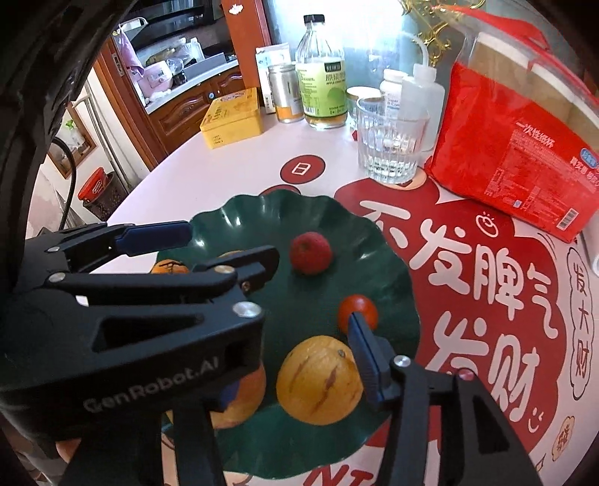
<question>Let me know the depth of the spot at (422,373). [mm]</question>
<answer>68 millimetres</answer>
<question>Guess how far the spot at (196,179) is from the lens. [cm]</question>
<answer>30.7 centimetres</answer>
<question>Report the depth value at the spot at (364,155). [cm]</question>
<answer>24.2 centimetres</answer>
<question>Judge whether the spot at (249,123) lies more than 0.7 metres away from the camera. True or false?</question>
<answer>False</answer>
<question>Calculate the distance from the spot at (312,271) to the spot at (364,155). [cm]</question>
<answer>15.8 centimetres</answer>
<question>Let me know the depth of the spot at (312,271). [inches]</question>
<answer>7.1 inches</answer>
